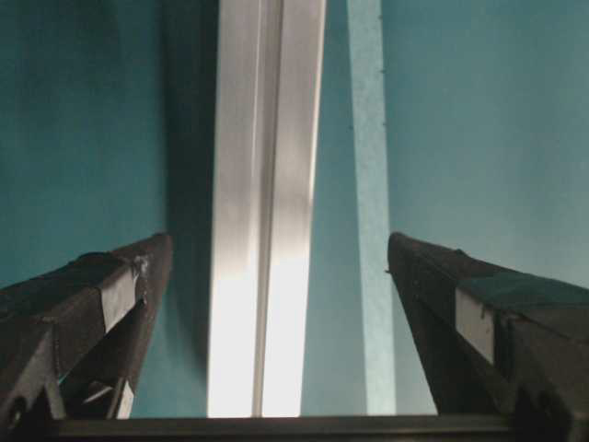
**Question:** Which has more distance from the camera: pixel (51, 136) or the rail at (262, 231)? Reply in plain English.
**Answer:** Pixel (51, 136), I'd say.

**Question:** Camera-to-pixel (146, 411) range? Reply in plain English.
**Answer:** It's about 0.255 meters away.

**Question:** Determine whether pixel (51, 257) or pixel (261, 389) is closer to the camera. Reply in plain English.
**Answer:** The closer one is pixel (261, 389).

